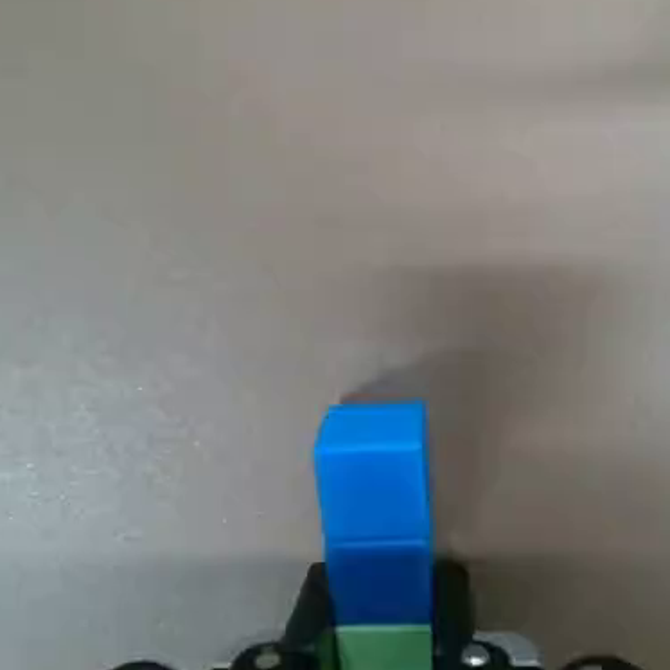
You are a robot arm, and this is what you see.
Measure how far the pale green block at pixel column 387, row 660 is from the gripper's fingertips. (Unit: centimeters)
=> Estimated at 2.4 centimeters.
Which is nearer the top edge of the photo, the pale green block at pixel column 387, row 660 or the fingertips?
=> The fingertips are nearer the top of the photo than the pale green block at pixel column 387, row 660.
